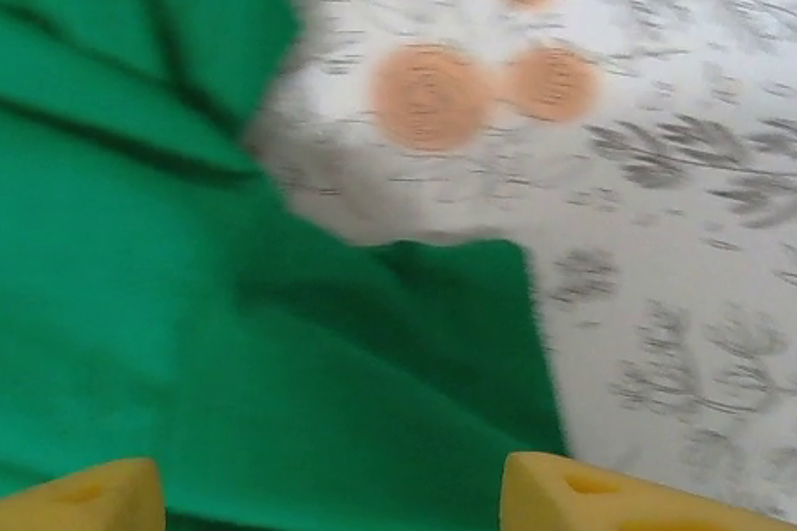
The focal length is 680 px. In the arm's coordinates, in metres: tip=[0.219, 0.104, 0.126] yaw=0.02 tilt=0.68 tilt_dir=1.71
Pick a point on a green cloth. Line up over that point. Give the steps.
Green cloth: pixel (40, 273)
Where the gripper would land: (357, 446)
Error right in the picture ≈ -0.082 m
Error up in the picture ≈ 0.045 m
Picture right, in the arm's axes = (cos(yaw), sin(yaw)) = (cos(0.02), sin(0.02)) = (1.000, 0.020)
Picture up, in the arm's axes = (-sin(yaw), cos(yaw)) = (-0.020, 1.000)
Move = error right × picture right + error up × picture up = -0.082 × (1.000, 0.020) + 0.045 × (-0.020, 1.000) = (-0.083, 0.043) m
New position = tip + move = (0.219, 0.104) + (-0.083, 0.043) = (0.136, 0.147) m
Length of the move = √((-0.083)² + 0.043²) = 0.093 m
Lined up already (within 0.02 m)? 0.093 ≥ 0.02, so no
